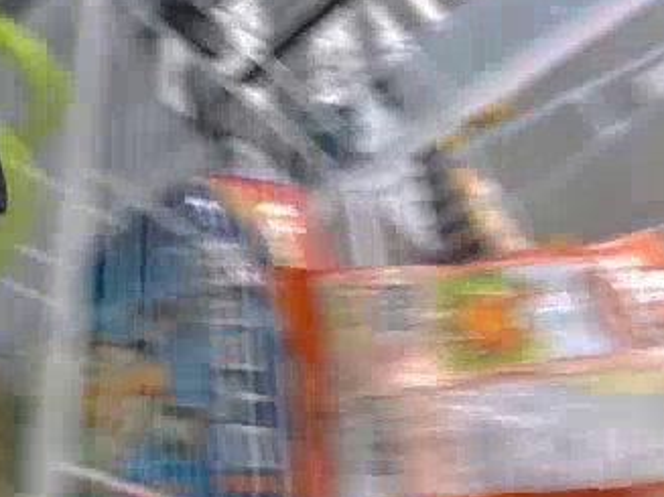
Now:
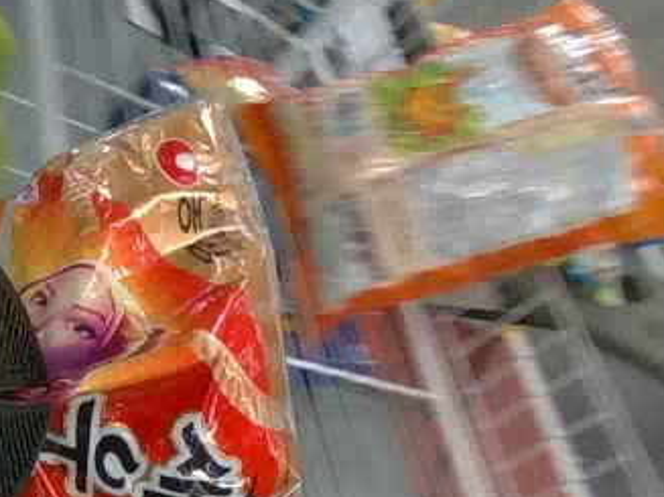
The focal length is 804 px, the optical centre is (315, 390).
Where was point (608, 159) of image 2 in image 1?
out of view
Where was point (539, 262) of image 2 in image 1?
out of view
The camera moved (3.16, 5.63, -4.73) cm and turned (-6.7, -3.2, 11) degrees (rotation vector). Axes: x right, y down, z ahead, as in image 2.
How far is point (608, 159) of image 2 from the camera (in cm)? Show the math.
Same point in image 1: out of view, so can't triangulate
Estimated depth ≈ 41.5 cm
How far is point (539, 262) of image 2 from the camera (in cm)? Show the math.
Same point in image 1: out of view, so can't triangulate
Estimated depth ≈ 43.6 cm
